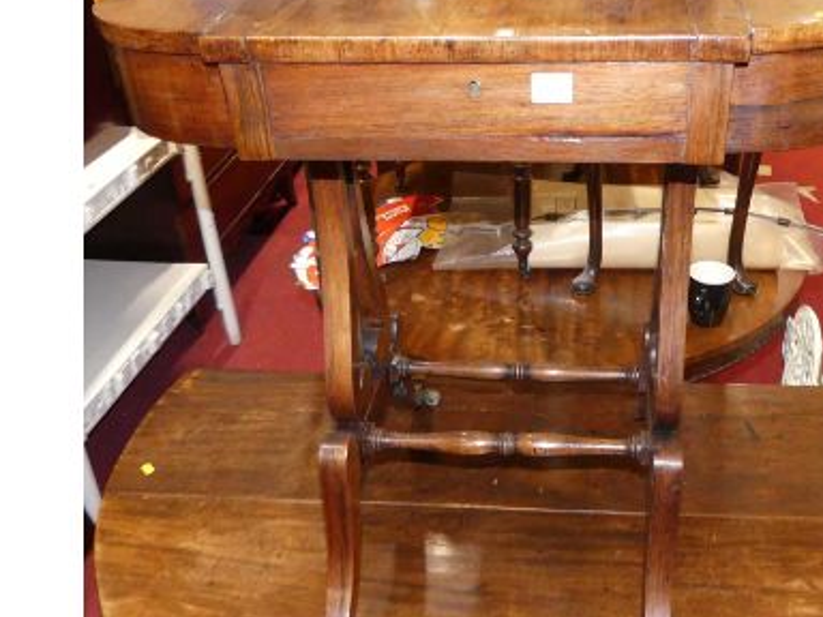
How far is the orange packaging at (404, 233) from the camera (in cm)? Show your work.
Endpoints: (405, 194), (405, 261)
Real size ≈ 17.8 cm
Size in pixels = 261 - 194 = 67 px
Focal length ≈ 890 px
Distance from the camera = focal length × real size / size in pixels = 890 × 17.8 / 67 = 236.4 cm
